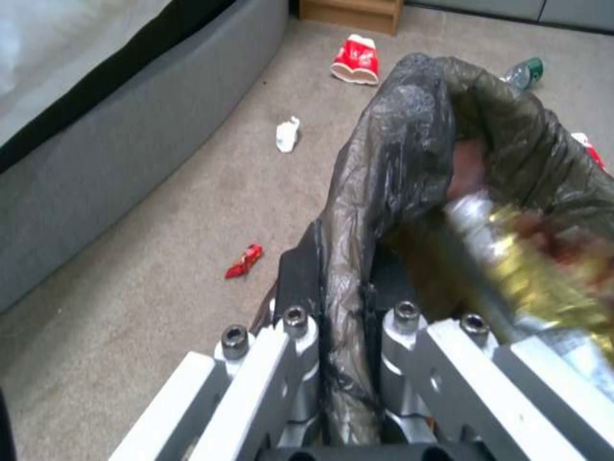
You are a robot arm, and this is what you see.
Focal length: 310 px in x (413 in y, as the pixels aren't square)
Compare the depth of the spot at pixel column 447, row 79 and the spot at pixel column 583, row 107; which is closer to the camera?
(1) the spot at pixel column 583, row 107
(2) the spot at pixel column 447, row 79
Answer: 2
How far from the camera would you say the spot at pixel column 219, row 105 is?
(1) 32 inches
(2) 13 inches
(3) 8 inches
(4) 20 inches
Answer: 1
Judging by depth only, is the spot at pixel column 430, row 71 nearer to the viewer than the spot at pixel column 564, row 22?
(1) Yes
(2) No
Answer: 1
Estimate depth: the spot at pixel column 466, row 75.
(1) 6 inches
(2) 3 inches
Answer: 1
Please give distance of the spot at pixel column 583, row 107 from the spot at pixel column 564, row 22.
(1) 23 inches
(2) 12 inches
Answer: 1
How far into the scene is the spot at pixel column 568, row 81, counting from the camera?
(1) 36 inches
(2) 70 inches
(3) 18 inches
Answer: 1
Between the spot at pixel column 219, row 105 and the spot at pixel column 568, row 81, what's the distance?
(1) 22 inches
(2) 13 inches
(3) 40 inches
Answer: 3
